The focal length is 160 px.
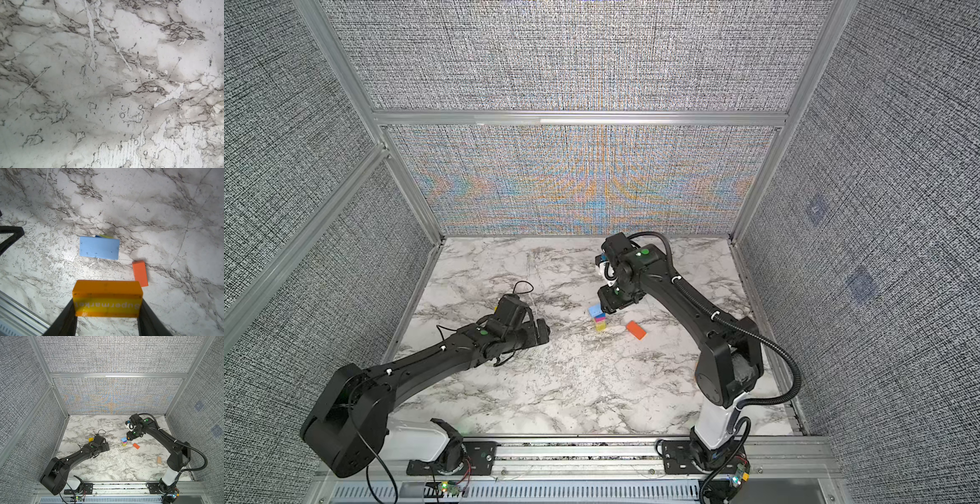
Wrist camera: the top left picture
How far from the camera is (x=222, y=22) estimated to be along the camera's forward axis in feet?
0.719

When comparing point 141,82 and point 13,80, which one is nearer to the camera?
point 13,80

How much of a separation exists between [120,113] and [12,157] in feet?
0.333

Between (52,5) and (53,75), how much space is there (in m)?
0.061

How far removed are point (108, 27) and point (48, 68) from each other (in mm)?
71

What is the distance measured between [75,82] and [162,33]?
0.114m

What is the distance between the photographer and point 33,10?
147mm

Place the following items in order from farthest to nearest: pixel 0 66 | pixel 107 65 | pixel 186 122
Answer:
pixel 186 122, pixel 107 65, pixel 0 66

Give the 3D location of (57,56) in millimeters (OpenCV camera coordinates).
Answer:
(-50, -23, 150)

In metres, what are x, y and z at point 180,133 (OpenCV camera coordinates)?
(0.081, 0.056, 0.182)

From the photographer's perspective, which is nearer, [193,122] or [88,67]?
[88,67]

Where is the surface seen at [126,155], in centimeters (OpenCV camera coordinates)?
(1.5, 6.9, 15.9)

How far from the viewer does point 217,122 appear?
20.0 centimetres

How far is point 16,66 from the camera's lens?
13.9cm

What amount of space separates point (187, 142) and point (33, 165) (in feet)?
0.539

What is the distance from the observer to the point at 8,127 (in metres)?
0.132

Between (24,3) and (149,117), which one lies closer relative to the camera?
(24,3)

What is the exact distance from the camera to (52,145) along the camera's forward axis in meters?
0.140

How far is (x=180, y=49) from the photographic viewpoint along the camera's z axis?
0.193m

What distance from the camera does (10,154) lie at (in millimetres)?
130

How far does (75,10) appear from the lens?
159mm

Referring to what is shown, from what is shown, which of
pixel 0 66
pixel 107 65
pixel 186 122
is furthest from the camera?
pixel 186 122
